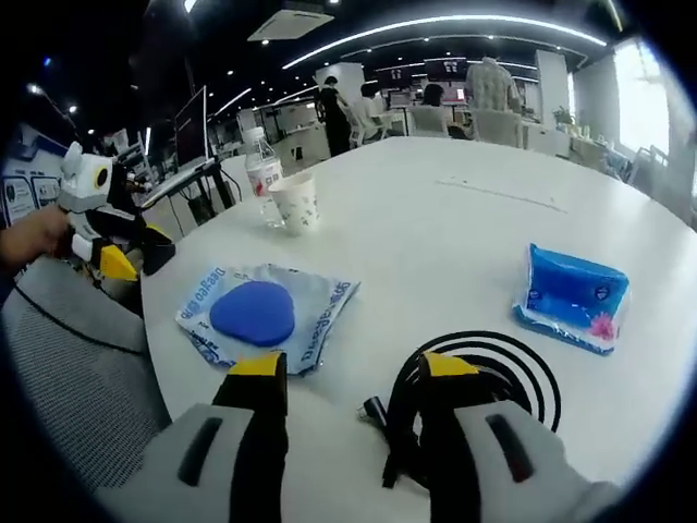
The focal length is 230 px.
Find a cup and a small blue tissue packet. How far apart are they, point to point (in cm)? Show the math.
Cup: at (294, 195), depth ≈ 31.0 cm
Small blue tissue packet: at (255, 320), depth ≈ 20.5 cm
Offset in the image plane ≈ 15.0 cm
Depth offset = 31.0 − 20.5 = 10.5 cm
Total distance = √(offset in the image plane² + depth offset²) = √(15.0² + 10.5²) = 18.3 cm
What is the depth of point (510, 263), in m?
0.220
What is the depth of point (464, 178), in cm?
44.7
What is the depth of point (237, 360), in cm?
17.9
